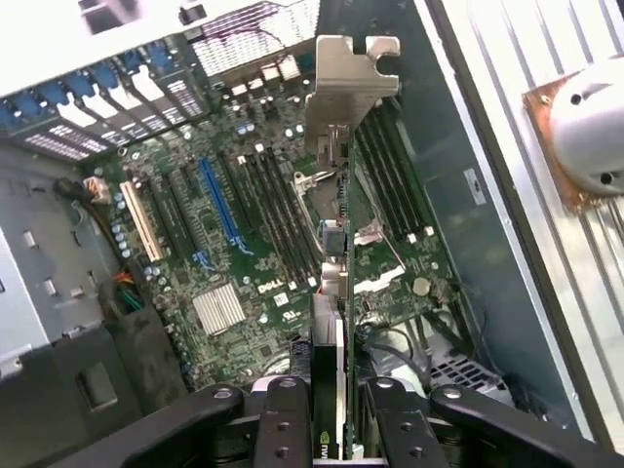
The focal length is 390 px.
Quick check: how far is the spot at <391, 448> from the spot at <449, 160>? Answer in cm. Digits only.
29.2

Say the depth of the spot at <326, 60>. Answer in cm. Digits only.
11.5

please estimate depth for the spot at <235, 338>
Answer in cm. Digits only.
40.7

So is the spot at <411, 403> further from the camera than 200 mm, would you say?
Nope.

